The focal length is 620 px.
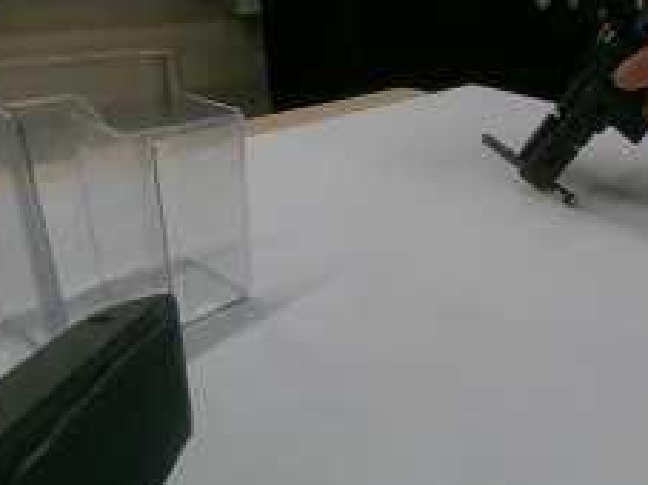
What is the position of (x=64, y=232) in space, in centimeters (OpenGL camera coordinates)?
(-8.4, 0.3, -22.2)

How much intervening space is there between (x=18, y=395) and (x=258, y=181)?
367 mm

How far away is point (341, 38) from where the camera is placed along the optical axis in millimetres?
1565

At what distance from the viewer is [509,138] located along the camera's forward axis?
534 millimetres

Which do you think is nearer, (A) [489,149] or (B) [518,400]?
(B) [518,400]

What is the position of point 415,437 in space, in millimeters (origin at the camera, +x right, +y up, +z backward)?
(32, -69, -213)

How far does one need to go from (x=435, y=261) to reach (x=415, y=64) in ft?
4.18

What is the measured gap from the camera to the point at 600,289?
305 millimetres

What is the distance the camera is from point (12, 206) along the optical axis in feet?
0.68

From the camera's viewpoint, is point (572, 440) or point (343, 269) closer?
point (572, 440)

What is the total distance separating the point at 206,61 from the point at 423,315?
1.68 meters

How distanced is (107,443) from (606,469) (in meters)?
0.18

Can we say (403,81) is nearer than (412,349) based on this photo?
No

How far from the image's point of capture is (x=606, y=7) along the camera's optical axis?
1.227 feet

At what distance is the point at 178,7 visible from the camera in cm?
172.2

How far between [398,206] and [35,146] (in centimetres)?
23.5

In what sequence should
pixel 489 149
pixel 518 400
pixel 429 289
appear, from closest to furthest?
pixel 518 400, pixel 429 289, pixel 489 149

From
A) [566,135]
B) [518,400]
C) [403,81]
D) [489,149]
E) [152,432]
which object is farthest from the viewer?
[403,81]

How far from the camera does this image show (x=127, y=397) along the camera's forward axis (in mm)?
83

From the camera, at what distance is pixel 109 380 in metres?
0.08

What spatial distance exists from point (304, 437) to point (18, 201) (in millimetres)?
117

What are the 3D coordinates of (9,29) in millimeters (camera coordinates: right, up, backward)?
(-647, 445, -1447)

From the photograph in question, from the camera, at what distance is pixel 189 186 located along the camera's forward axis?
25.1 cm
